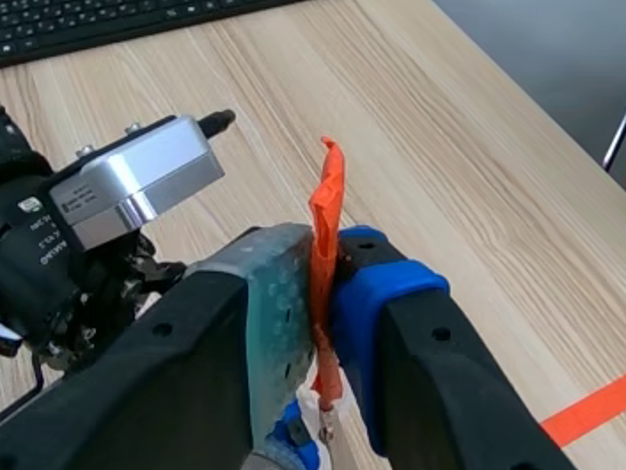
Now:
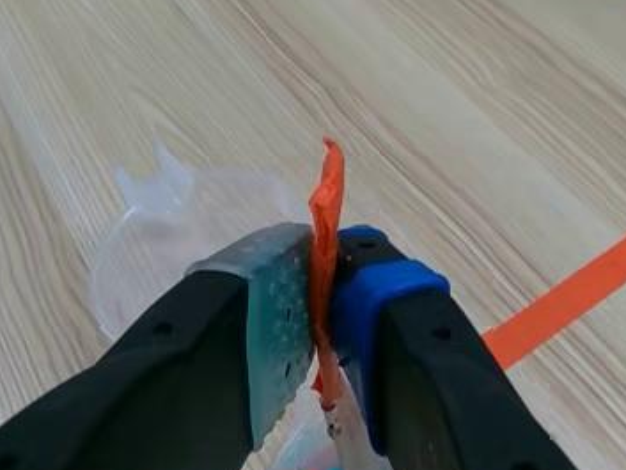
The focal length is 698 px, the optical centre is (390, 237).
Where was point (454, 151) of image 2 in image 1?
[458, 299]
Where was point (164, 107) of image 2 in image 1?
[217, 217]
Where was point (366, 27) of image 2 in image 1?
[395, 175]
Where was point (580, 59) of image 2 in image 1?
[568, 235]
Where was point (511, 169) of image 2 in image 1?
[503, 322]
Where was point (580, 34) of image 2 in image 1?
[570, 213]
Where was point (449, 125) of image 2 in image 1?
[456, 274]
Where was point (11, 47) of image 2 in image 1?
[87, 137]
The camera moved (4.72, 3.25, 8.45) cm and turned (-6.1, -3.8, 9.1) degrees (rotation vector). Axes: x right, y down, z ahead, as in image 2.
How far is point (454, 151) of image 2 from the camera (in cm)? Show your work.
In image 1: (458, 299)
Lens distortion: small
With the camera's turn undone = (458, 299) rotated by (6.1, 3.8, -9.1) degrees = (508, 210)
Parallax in y = 210 - 151 = 59 px
Pixels from centre = 210 - 237 = -27 px
Depth = (focal length * move down - pixels from centre * move ahead) / parallax = (698 * 3.25 - (-27) * 8.45) / 59 = (2268.5 - (-228.15)) / 59 = 2496.65 / 59 = 42.3 cm
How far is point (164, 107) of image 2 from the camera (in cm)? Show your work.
In image 1: (217, 217)
Lens distortion: small
With the camera's turn undone = (217, 217) rotated by (6.1, 3.8, -9.1) degrees = (257, 167)
Parallax in x = 257 - 164 = 93 px
Pixels from centre = 257 - 390 = -133 px
Depth = (focal length * move right - pixels from centre * move ahead) / parallax = (698 * 4.72 - (-133) * 8.45) / 93 = (3294.56 - (-1123.85)) / 93 = 4418.41 / 93 = 47.5 cm
